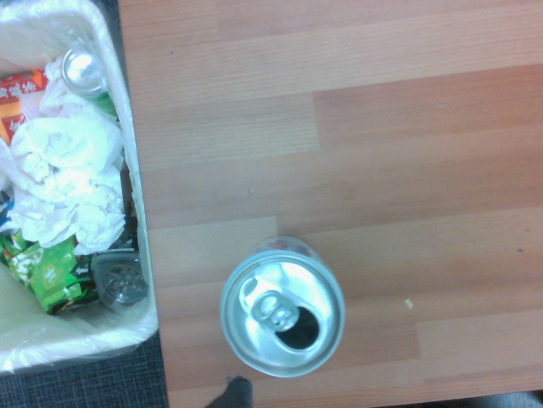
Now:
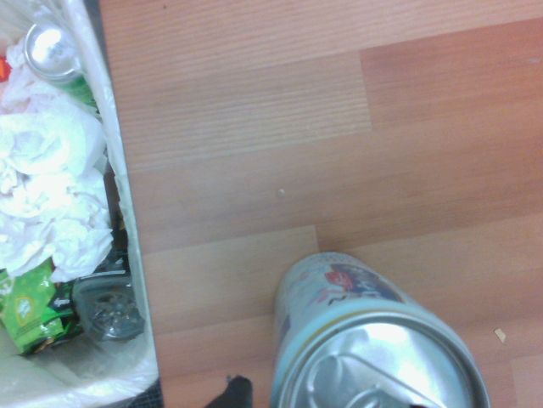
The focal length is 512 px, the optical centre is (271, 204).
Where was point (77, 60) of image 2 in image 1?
[104, 80]
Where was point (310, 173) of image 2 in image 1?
[273, 178]
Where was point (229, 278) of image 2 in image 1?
[211, 251]
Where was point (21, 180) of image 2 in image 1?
[52, 171]
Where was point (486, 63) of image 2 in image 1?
[404, 104]
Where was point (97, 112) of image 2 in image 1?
[118, 121]
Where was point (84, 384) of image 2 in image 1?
[99, 332]
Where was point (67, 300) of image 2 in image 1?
[86, 269]
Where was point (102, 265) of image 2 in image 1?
[115, 243]
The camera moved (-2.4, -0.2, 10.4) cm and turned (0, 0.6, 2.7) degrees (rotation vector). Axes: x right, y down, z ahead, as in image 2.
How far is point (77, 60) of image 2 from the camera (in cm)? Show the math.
Match in image 1: (104, 80)
Lens distortion: small
Without the rotation = (104, 80) rotated by (0, -0.6, -2.7) degrees = (92, 88)
Disparity in y = 88 - 60 = 28 px
Pixels from centre = 88 - 204 = -116 px
Depth = (focal length × move down - pixels from centre × move ahead) / disparity = (512 × (-0.2) - (-116) × 10.4) / 28 = (-102.4 - (-1206.4)) / 28 = 1104 / 28 = 39.4 cm
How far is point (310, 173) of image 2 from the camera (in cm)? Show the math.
Match in image 1: (273, 178)
Lens distortion: small
Without the rotation = (273, 178) rotated by (0, -0.6, -2.7) degrees = (266, 178)
Disparity in x = 266 - 310 = -44 px
Pixels from centre = 266 - 271 = -5 px
Depth = (focal length × move right - pixels from centre × move ahead) / disparity = (512 × (-2.4) - (-5) × 10.4) / (-44) = (-1228.8 - (-52)) / (-44) = -1176.8 / (-44) = 26.7 cm
